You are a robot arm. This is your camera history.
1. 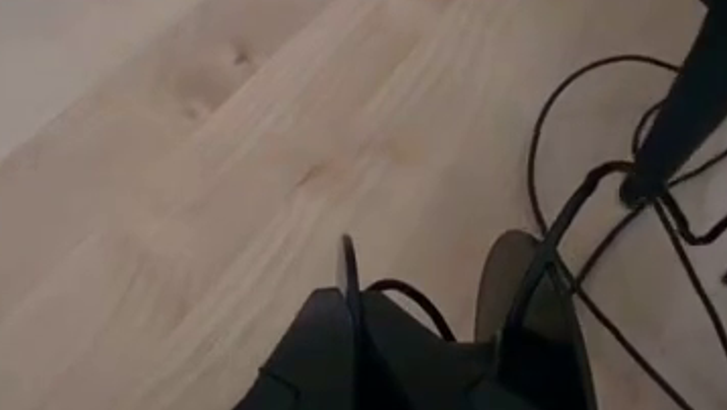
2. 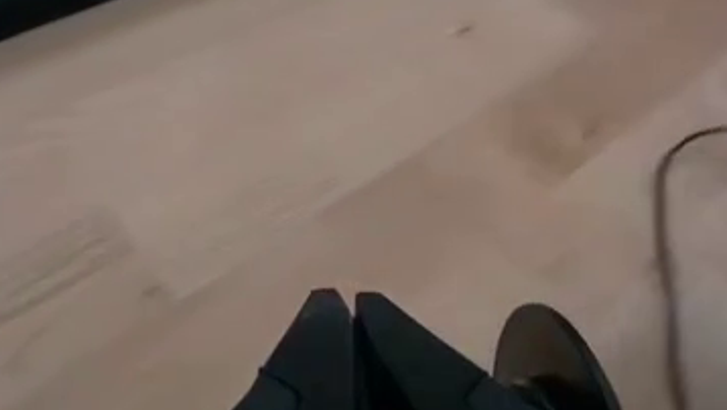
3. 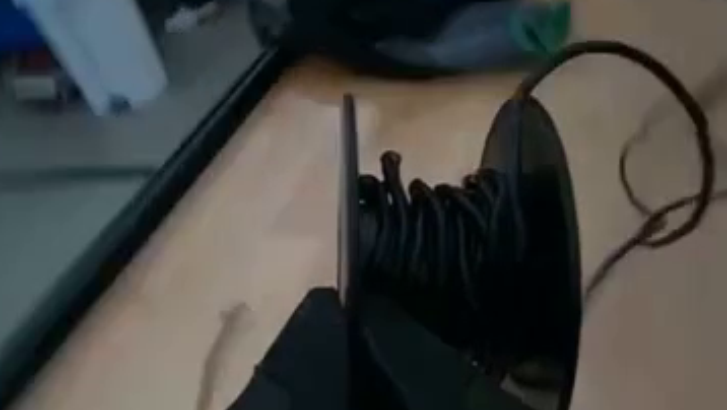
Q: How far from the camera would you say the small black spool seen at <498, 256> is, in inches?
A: 5.3 inches.
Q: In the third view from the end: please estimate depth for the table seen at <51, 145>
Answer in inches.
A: 8.7 inches.
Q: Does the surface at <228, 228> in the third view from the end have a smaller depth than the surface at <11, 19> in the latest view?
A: Yes.
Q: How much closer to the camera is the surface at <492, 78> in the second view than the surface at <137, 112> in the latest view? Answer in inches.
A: 93.5 inches.
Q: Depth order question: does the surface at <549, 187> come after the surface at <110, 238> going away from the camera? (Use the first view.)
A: Yes.
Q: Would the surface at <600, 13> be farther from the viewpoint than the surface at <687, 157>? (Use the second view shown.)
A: Yes.
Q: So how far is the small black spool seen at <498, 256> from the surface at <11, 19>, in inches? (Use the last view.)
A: 123.4 inches.
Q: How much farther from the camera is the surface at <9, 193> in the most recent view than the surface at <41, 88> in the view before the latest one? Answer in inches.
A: 86.6 inches.
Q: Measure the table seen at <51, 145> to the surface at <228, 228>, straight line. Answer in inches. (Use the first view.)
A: 2.8 inches.
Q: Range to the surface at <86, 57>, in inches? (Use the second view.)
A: 9.4 inches.
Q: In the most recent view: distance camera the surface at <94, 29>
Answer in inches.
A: 97.3 inches.
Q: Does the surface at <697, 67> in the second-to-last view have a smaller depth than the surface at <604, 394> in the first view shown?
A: No.
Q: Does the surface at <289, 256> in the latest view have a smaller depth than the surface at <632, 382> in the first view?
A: No.
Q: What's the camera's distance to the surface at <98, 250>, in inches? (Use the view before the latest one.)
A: 7.9 inches.
